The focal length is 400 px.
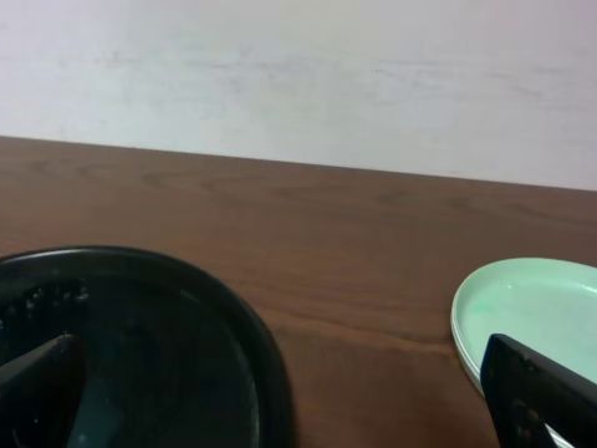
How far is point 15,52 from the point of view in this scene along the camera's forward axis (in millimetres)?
626

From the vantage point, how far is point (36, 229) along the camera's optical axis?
0.442 meters

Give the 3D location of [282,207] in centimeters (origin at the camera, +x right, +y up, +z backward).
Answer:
(-2.0, 2.1, -50.5)

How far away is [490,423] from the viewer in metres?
0.267

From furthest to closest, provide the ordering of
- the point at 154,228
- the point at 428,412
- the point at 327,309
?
the point at 154,228 > the point at 327,309 > the point at 428,412

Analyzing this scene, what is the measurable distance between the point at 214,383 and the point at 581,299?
0.311m

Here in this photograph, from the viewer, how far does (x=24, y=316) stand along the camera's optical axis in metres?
0.323

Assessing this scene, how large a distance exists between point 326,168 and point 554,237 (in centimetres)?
30.0

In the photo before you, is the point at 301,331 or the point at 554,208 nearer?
the point at 301,331

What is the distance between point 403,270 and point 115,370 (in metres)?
0.270

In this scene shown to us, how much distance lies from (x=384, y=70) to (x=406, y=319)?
0.344 meters

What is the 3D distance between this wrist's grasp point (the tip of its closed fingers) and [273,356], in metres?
0.214

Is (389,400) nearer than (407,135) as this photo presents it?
Yes

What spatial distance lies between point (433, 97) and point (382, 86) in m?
0.068

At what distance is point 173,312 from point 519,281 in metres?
0.301

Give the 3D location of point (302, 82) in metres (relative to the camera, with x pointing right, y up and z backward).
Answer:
(0.006, 0.198, -0.566)

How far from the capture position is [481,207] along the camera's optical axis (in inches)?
20.46

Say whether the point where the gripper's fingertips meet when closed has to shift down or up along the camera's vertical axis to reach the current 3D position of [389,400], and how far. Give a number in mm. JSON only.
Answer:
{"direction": "down", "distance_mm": 86}

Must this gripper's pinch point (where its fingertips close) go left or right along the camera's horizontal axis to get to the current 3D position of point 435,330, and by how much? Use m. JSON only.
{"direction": "right", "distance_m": 0.117}

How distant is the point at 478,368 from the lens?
11.23 inches

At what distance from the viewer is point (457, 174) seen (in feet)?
1.933

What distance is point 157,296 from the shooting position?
34.6 cm

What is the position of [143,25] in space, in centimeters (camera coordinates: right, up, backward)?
(-22.4, 28.7, -56.7)

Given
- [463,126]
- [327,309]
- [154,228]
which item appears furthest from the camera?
[463,126]

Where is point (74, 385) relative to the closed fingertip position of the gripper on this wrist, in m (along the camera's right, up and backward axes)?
(-0.046, -0.002, 0.006)

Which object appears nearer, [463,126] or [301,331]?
[301,331]

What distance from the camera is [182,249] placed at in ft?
1.381
